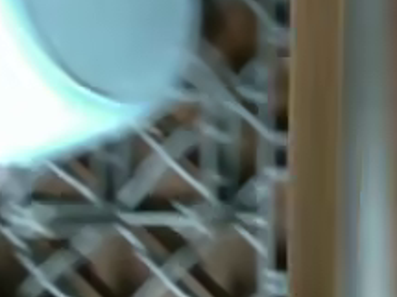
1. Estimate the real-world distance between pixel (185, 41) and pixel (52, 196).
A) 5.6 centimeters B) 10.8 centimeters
B
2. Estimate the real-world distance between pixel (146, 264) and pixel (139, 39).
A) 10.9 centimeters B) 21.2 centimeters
A
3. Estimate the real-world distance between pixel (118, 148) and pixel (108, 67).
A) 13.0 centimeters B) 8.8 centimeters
B
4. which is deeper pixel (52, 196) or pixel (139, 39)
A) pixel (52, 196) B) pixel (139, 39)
A
